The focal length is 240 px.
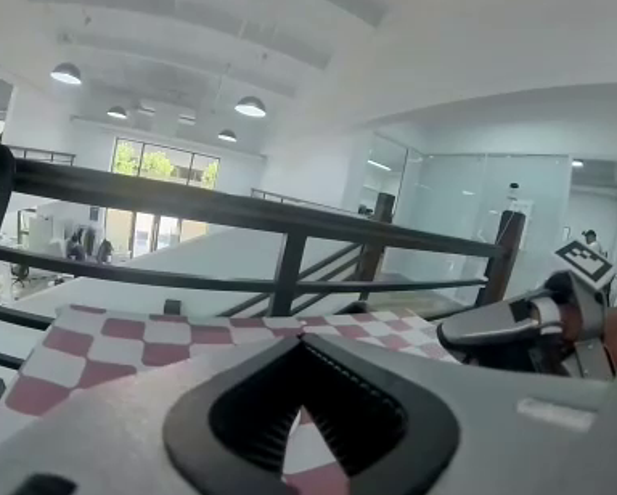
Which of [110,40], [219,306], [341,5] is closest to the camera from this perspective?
[219,306]

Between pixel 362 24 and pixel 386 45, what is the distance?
62.0 centimetres

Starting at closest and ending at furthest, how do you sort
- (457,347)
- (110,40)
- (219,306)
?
(457,347)
(219,306)
(110,40)

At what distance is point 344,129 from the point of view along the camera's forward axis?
364.6cm

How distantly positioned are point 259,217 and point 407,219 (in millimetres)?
4763

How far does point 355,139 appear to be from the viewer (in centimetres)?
367.0

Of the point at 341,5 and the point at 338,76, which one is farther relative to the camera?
the point at 338,76

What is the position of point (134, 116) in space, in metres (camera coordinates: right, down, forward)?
(-4.273, -3.155, 4.618)

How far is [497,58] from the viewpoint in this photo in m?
1.50

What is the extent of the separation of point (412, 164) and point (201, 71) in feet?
15.32

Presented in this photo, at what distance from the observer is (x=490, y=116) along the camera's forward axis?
2721 millimetres

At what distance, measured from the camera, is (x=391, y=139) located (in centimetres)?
420.0

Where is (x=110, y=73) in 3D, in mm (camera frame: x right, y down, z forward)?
(-4375, -3780, 3586)

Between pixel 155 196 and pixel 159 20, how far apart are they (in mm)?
4733

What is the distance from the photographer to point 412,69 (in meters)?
2.36

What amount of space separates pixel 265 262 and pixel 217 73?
13.960ft

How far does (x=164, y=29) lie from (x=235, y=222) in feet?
16.13

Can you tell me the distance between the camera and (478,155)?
359.6 centimetres

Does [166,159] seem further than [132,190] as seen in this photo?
Yes

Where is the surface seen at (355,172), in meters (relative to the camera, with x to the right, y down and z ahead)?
(0.789, -1.217, 3.845)

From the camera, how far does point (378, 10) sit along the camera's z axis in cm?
252.1

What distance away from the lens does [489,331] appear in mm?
175

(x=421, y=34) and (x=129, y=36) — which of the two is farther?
(x=129, y=36)
